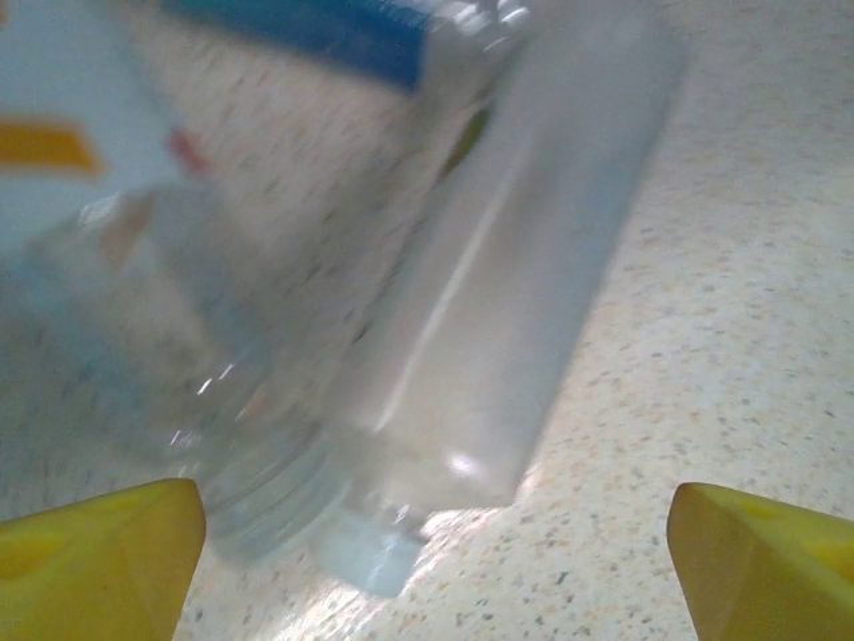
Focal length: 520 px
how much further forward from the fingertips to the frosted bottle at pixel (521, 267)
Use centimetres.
7.0 cm
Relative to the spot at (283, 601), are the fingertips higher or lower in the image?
higher
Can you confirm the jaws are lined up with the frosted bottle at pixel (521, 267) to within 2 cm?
no
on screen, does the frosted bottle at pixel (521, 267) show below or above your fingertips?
above
